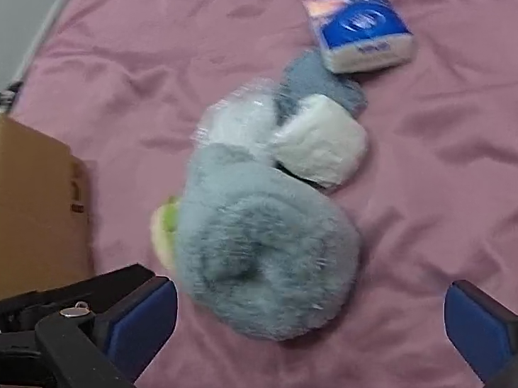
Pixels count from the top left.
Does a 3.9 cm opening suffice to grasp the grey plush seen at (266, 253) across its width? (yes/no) no
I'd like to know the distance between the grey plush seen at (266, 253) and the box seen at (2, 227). 20.4 cm
